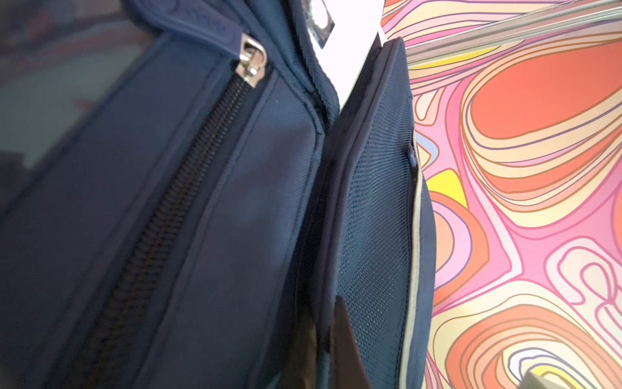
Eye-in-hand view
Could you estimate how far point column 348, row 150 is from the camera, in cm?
It's roughly 10.3 centimeters from the lens.

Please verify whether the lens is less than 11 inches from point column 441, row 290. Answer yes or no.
No

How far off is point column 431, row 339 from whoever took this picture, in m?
Close to 0.548 meters.

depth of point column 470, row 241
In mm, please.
The camera is 512 millimeters from point column 470, row 241.

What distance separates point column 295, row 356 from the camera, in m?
0.066 meters, roughly.

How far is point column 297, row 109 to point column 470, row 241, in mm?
586 millimeters

